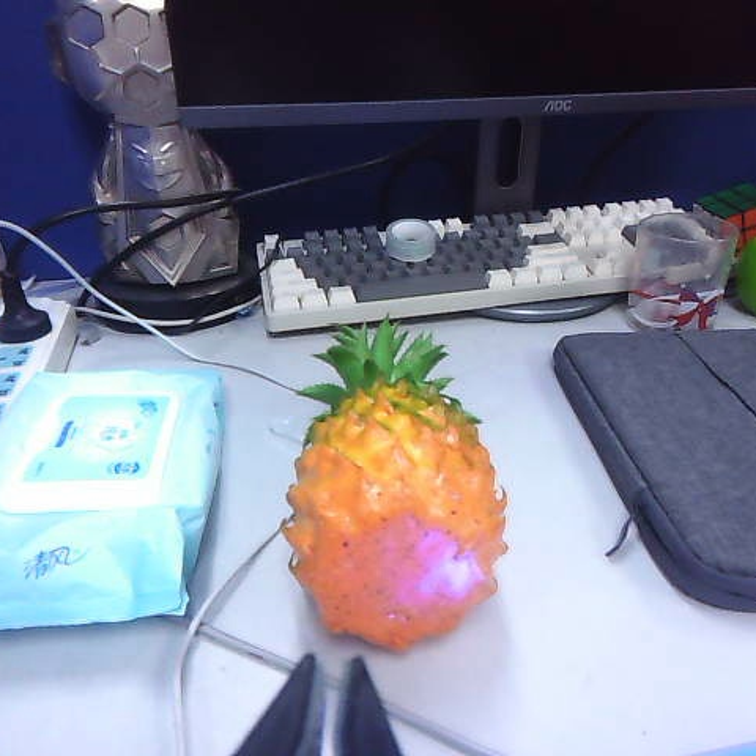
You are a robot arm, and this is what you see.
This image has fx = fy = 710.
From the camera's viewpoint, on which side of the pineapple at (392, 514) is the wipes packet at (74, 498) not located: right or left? Right
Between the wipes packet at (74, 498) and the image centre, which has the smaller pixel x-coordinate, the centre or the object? The object
